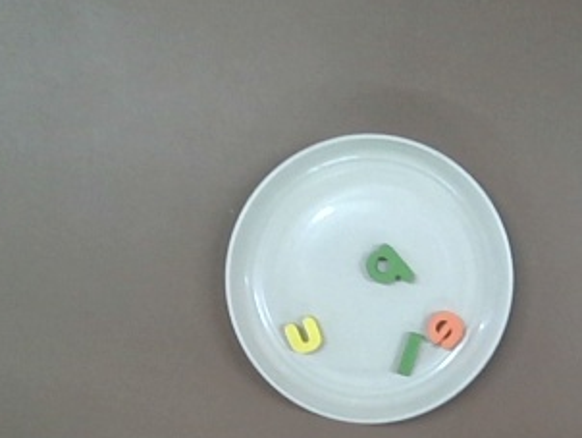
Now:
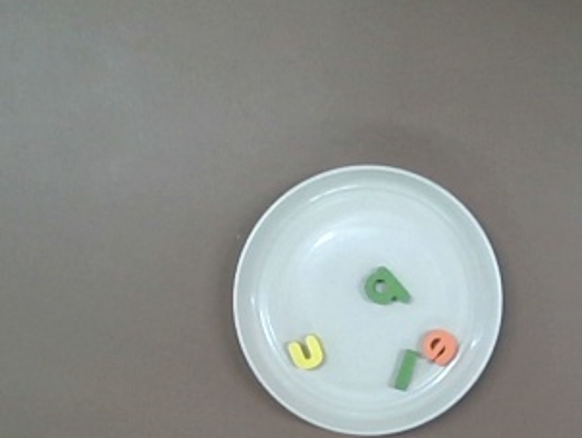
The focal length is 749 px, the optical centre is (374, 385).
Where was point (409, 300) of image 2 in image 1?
[413, 279]
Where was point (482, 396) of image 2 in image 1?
[491, 382]
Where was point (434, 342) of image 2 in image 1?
[440, 324]
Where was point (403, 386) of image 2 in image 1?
[407, 371]
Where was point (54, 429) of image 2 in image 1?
[38, 416]
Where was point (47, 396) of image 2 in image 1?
[29, 381]
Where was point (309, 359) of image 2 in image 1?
[306, 343]
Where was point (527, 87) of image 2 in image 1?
[541, 50]
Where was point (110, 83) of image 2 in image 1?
[92, 45]
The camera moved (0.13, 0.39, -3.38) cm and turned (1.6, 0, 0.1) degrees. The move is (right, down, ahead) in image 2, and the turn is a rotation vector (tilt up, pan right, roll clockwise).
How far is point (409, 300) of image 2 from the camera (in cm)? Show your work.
In image 1: (413, 279)
Lens distortion: small
With the camera's turn undone = (413, 279) rotated by (-1.6, 0, -0.1) degrees = (413, 300)
Shift in x = 413 - 409 = 4 px, too small to triangulate
Estimated depth ≈ 56.9 cm
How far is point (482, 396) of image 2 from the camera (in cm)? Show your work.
In image 1: (491, 382)
Lens distortion: small
With the camera's turn undone = (491, 382) rotated by (-1.6, 0, -0.1) degrees = (491, 403)
Shift in x = 491 - 482 = 9 px, too small to triangulate
Estimated depth ≈ 58.8 cm
